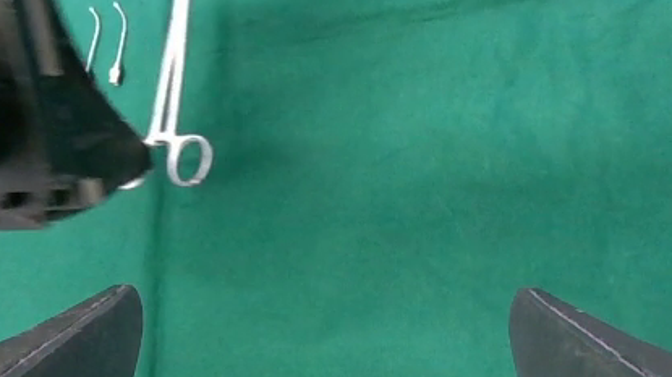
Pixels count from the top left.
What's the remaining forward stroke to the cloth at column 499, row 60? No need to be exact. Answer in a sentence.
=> Counting only the direction the gripper points, the cloth at column 499, row 60 is ahead of the jaw tips by 16 centimeters.
